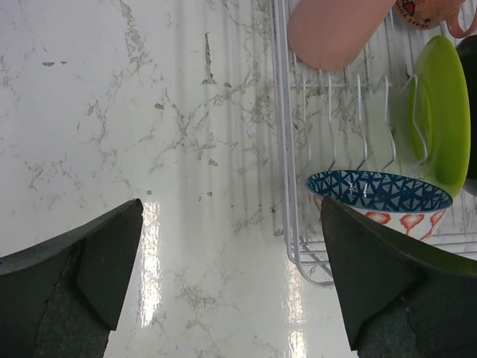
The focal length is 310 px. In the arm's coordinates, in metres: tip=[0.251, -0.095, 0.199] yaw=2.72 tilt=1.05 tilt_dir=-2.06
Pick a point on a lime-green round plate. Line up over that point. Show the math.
Lime-green round plate: pixel (443, 116)
Where the gripper would land: (213, 214)
Error right in the picture: about 0.175 m
Error up in the picture: about 0.073 m
Picture right, in the arm's axes = (cos(yaw), sin(yaw)) = (cos(2.72), sin(2.72)) = (-0.912, 0.409)
Picture up, in the arm's axes = (-sin(yaw), cos(yaw)) = (-0.409, -0.912)
Move = error right * picture right + error up * picture up = 0.175 * (-0.912, 0.409) + 0.073 * (-0.409, -0.912) = (-0.189, 0.005) m
New position = tip + move = (0.251, -0.095) + (-0.189, 0.005) = (0.062, -0.090) m
Distance to move = sqrt((-0.189)^2 + 0.005^2) = 0.189 m
Already lined up (within 0.02 m)? 0.189 >= 0.02, so no
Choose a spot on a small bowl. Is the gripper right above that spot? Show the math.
Small bowl: pixel (395, 204)
Where the gripper would land: (213, 214)
Error right in the picture: about 0.175 m
Error up in the picture: about 0.007 m
Picture right, in the arm's axes = (cos(yaw), sin(yaw)) = (cos(2.72), sin(2.72)) = (-0.912, 0.409)
Picture up, in the arm's axes = (-sin(yaw), cos(yaw)) = (-0.409, -0.912)
Move = error right * picture right + error up * picture up = 0.175 * (-0.912, 0.409) + 0.007 * (-0.409, -0.912) = (-0.162, 0.065) m
New position = tip + move = (0.251, -0.095) + (-0.162, 0.065) = (0.089, -0.030) m
Distance to move = sqrt((-0.162)^2 + 0.065^2) = 0.175 m
Lined up (within 0.02 m)? 0.175 >= 0.02, so no
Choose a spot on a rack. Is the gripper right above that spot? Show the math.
Rack: pixel (335, 126)
Where the gripper would land: (213, 214)
Error right in the picture: about 0.139 m
Error up in the picture: about 0.100 m
Picture right, in the arm's axes = (cos(yaw), sin(yaw)) = (cos(2.72), sin(2.72)) = (-0.912, 0.409)
Picture up, in the arm's axes = (-sin(yaw), cos(yaw)) = (-0.409, -0.912)
Move = error right * picture right + error up * picture up = 0.139 * (-0.912, 0.409) + 0.100 * (-0.409, -0.912) = (-0.168, -0.034) m
New position = tip + move = (0.251, -0.095) + (-0.168, -0.034) = (0.083, -0.129) m
Distance to move = sqrt((-0.168)^2 + (-0.034)^2) = 0.171 m
Lined up (within 0.02 m)? 0.171 >= 0.02, so no
